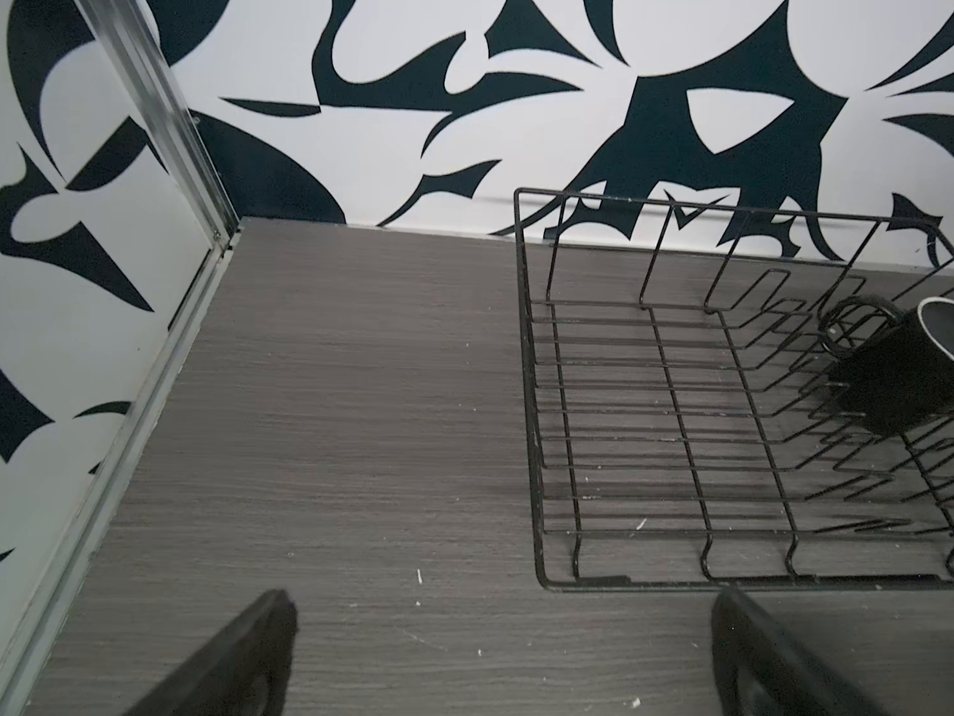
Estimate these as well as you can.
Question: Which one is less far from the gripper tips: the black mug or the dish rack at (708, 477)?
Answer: The dish rack

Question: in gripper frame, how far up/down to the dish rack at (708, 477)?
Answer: Down 6.7 inches

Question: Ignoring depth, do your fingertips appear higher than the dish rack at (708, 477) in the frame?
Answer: No

